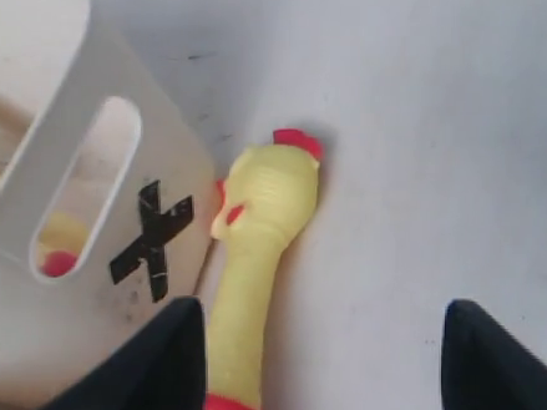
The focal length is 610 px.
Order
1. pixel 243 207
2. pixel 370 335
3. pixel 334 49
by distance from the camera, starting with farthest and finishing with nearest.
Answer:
1. pixel 334 49
2. pixel 243 207
3. pixel 370 335

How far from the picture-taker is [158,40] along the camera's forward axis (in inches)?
18.26

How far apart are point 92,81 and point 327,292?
147mm

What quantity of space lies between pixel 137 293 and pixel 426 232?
0.464ft

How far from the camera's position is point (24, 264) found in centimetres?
22.8

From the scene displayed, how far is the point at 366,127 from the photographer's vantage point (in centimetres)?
35.0

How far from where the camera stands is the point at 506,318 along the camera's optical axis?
10.59 inches

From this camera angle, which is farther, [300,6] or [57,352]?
[300,6]

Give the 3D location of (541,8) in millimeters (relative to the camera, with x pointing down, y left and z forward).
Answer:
(-116, -157, 348)

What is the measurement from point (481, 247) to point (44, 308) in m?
0.19

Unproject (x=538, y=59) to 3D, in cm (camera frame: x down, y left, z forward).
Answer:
(-8.1, -14.8, 33.1)

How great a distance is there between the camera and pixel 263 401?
292mm

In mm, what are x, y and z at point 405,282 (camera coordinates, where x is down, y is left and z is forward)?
(37, -64, 294)

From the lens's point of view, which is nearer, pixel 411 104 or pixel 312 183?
pixel 312 183

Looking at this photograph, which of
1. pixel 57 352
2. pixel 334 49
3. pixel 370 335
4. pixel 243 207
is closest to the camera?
pixel 57 352

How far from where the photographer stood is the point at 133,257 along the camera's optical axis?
282mm

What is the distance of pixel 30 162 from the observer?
223 mm

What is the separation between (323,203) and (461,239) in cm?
7.8

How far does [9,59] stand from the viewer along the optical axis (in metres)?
0.36

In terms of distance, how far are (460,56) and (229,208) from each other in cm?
16.3

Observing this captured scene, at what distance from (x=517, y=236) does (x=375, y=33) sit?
168 mm

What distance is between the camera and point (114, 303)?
0.28m

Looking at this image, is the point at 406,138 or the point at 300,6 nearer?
the point at 406,138
